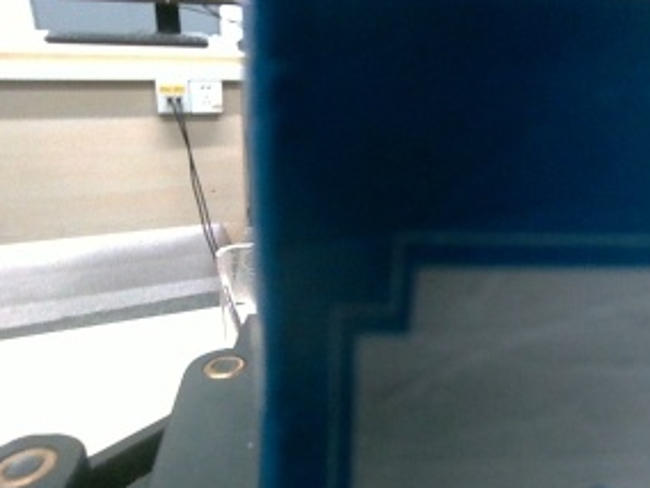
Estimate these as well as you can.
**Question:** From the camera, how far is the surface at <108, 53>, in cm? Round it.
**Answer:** about 126 centimeters

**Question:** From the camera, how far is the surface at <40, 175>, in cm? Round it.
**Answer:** about 132 centimeters

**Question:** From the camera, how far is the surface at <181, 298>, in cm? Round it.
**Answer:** about 161 centimeters

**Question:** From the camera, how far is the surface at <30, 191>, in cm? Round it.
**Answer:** about 132 centimeters

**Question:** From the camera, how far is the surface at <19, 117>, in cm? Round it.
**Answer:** about 124 centimeters

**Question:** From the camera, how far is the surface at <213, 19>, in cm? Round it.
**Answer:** about 166 centimeters

